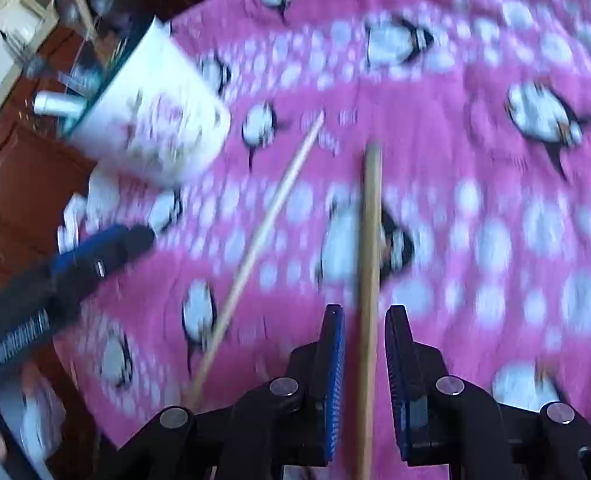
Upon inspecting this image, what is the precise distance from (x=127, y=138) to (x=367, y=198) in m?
0.174

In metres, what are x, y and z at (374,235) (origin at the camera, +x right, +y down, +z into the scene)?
(0.038, -0.002, 0.171)

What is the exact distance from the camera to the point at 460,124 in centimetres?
16.6

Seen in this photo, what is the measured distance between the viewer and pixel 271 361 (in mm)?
182

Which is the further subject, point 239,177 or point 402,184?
point 239,177

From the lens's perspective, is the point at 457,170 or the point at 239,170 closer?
the point at 457,170

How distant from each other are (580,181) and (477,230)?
0.054 meters

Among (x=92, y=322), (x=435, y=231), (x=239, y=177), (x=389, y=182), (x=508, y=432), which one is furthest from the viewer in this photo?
(x=92, y=322)

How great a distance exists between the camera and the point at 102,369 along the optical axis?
0.914 ft

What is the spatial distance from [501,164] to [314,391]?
0.437 ft

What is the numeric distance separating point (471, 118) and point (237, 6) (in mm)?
265

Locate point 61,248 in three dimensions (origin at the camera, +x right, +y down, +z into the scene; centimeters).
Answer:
(-28.6, 1.2, 36.8)

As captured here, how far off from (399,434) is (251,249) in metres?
0.159

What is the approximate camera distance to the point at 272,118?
0.833 ft

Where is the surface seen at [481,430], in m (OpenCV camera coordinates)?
(0.036, 0.040, 0.059)

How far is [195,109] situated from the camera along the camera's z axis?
257mm

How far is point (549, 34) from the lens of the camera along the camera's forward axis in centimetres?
14.4

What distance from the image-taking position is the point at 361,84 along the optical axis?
0.217 meters

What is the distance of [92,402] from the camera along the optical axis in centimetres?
28.0

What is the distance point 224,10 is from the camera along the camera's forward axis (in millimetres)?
311

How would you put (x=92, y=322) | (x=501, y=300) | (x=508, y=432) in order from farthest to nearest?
(x=92, y=322), (x=501, y=300), (x=508, y=432)

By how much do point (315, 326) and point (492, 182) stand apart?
0.110 m
